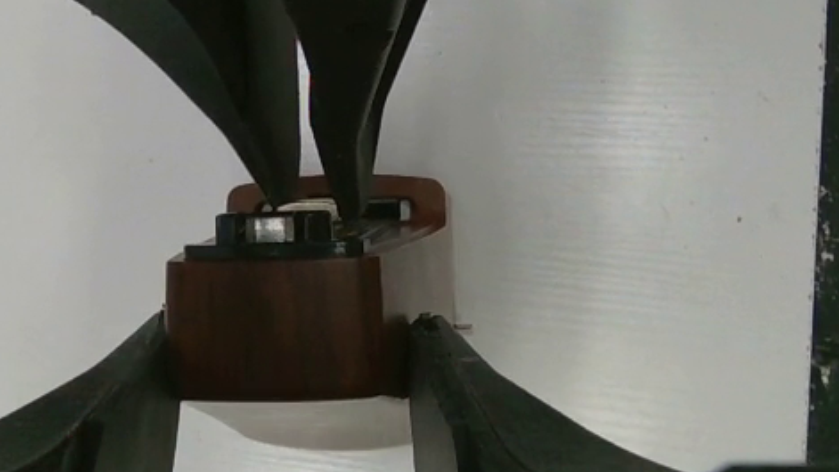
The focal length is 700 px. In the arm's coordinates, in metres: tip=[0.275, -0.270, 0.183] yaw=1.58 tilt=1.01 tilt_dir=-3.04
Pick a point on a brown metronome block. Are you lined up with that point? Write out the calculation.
Brown metronome block: pixel (296, 305)
Spot straight below the gripper: (304, 335)
Error right in the image: about 0.005 m
Error up in the image: about 0.004 m
Image right, in the arm's axes = (cos(yaw), sin(yaw)) = (cos(1.58), sin(1.58)) = (-0.009, 1.000)
Image up, in the arm's axes = (-sin(yaw), cos(yaw)) = (-1.000, -0.009)
Move = error right * image right + error up * image up = 0.005 * (-0.009, 1.000) + 0.004 * (-1.000, -0.009) = (-0.004, 0.005) m
Target = tip + move = (0.275, -0.270) + (-0.004, 0.005) = (0.271, -0.265) m
Length of the move = sqrt((-0.004)^2 + 0.005^2) = 0.006 m
Lined up (within 0.02 m)? 0.006 < 0.02, so yes
